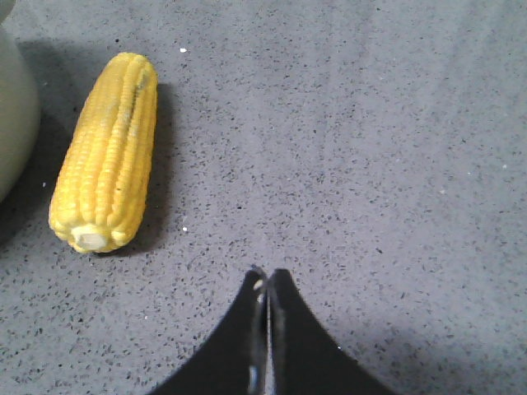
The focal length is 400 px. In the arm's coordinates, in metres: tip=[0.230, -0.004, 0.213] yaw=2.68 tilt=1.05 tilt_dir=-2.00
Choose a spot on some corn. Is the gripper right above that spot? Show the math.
Corn: at (97, 205)
Where the gripper would land: (284, 386)
Gap right in the picture: about -0.091 m
Gap up in the picture: about 0.080 m
Picture right, in the arm's axes = (cos(yaw), sin(yaw)) = (cos(2.68), sin(2.68)) = (-0.895, 0.445)
Picture up, in the arm's axes = (-sin(yaw), cos(yaw)) = (-0.445, -0.895)
Move = gap right * picture right + gap up * picture up = -0.091 * (-0.895, 0.445) + 0.080 * (-0.445, -0.895) = (0.046, -0.112) m
Goal = tip + move = (0.230, -0.004) + (0.046, -0.112) = (0.276, -0.116) m
Length of the move = sqrt(0.046^2 + (-0.112)^2) = 0.121 m
Lined up (within 0.02 m)? 0.121 >= 0.02, so no
